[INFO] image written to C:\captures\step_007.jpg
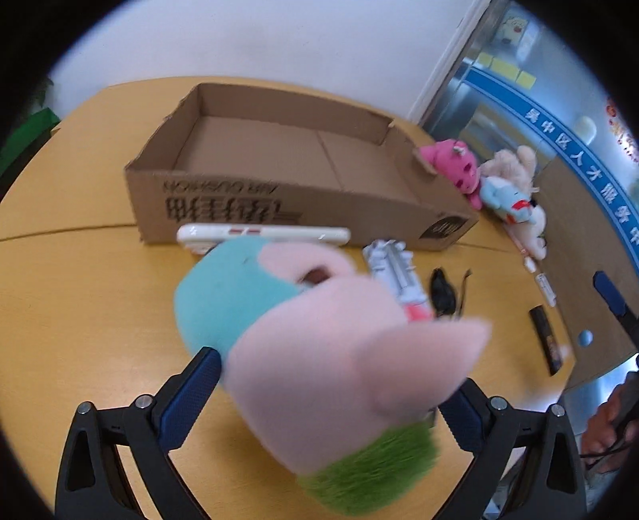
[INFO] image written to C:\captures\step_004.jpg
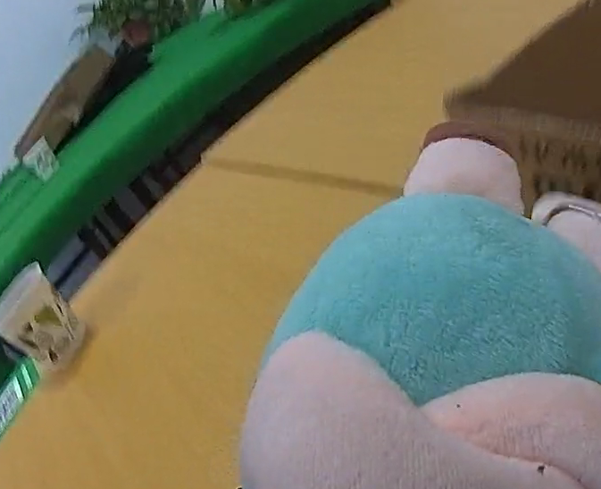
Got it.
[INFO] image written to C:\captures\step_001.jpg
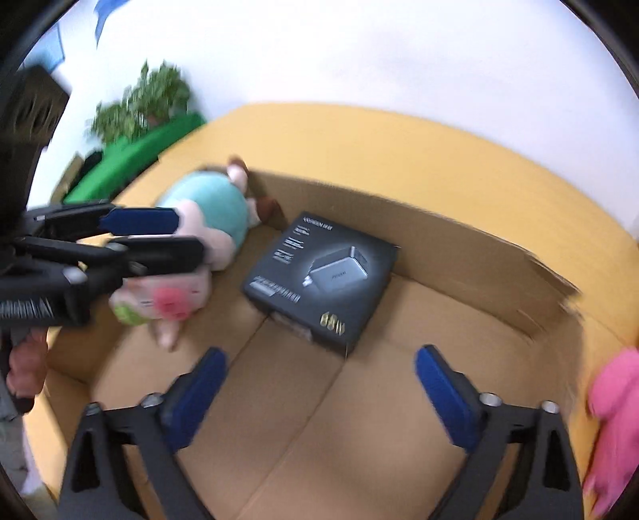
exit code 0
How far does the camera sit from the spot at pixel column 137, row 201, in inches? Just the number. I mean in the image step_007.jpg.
6.0

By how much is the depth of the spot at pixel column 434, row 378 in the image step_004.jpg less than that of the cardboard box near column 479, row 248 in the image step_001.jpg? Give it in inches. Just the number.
3.1

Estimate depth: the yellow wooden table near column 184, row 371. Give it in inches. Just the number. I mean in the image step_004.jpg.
14.2

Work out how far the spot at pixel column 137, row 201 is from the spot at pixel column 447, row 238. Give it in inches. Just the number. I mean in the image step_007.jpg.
14.9

